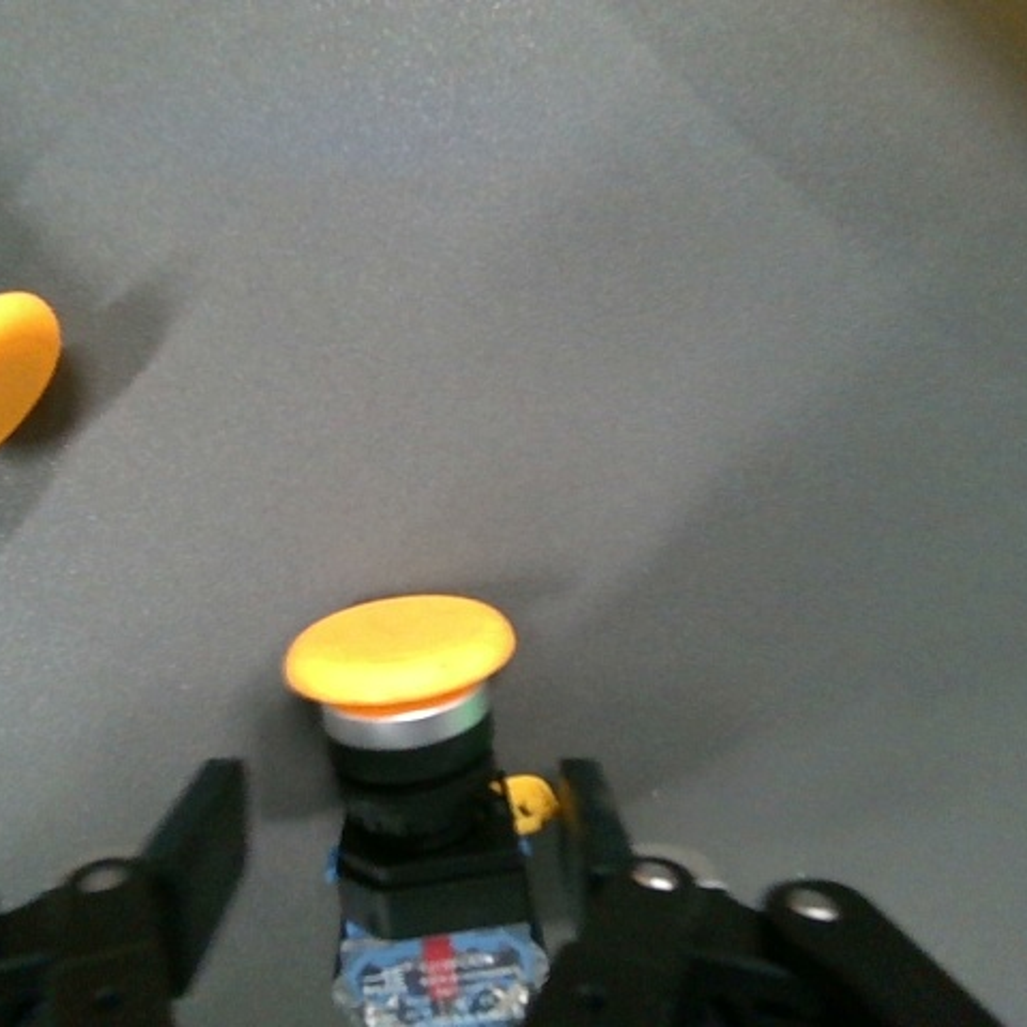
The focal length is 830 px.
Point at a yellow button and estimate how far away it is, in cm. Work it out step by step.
Location: (405, 651)
Edge pixels: (284, 669), (513, 637)
Span in pixels = sqrt((513 - 284)**2 + (669 - 637)**2) = 231 px
Actual span ~ 4.0 cm
Depth = focal length * actual span / span in pixels = 830 * 4.0 / 231 = 14.4 cm
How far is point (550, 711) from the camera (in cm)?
16.7
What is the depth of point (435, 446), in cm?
15.8
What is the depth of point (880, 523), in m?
0.164
